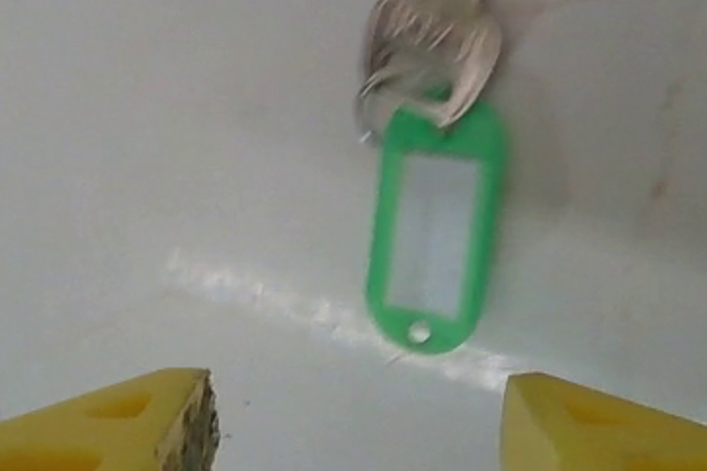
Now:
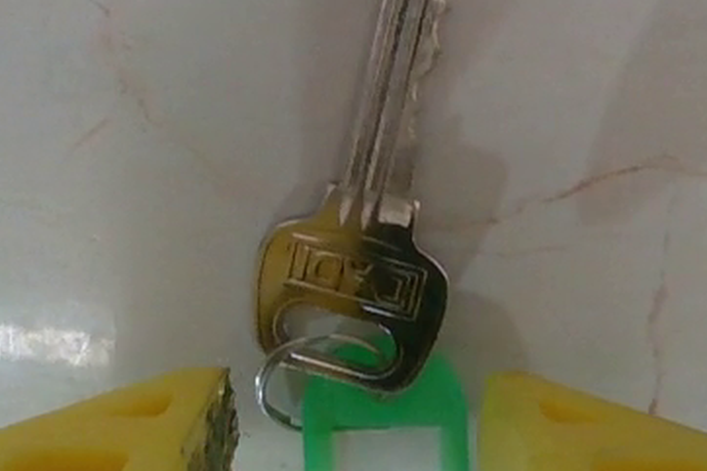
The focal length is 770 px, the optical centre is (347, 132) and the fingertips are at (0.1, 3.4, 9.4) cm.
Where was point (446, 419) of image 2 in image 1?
[485, 156]
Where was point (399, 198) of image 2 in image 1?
out of view
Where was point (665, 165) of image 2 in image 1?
out of view
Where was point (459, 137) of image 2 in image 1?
out of view
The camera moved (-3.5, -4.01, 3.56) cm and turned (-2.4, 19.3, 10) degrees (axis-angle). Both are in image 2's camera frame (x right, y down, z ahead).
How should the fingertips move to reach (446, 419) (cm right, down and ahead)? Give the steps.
Same point in image 1: (485, 156)
Lens distortion: small
Without the rotation = (485, 156) rotated by (2.4, -19.3, -10) degrees = (224, 122)
Disparity in y = 122 - 419 = -297 px
Pixels from centre = 122 - 132 = -10 px
Depth = (focal length * move down - pixels from centre * move ahead) / disparity = (770 * (-4.01) - (-10) * 3.56) / (-297) = (-3087.7 - (-35.6)) / (-297) = -3052.1 / (-297) = 10.3 cm
Right of the camera = (x - centre x) * depth / focal length = (446 - 347) * 10.3 / 770 = 1.3 cm
Down from the camera = (y - centre y) * depth / focal length = (419 - 132) * 10.3 / 770 = 3.8 cm
From the fingertips = (right, down, depth) - fingertips = (1.3, 3.8, 10.3) - (0.1, 3.4, 9.4) = (1.2, 0.4, 0.9) cm
Would closing now pinch that exact spot? maybe
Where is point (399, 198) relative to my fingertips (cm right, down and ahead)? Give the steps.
Same point in image 1: out of view, so can't triangulate
Depth ≈ 9.7 cm
Right of the camera = (x - centre x) * depth / focal length = (399 - 347) * 9.7 / 770 = 0.7 cm
Down from the camera = (y - centre y) * depth / focal length = (198 - 132) * 9.7 / 770 = 0.8 cm
From the fingertips = (right, down, depth) - fingertips = (0.7, 0.8, 9.7) - (0.1, 3.4, 9.4) = (0.6, -2.6, 0.3) cm
Would closing now pinch that exact spot? no
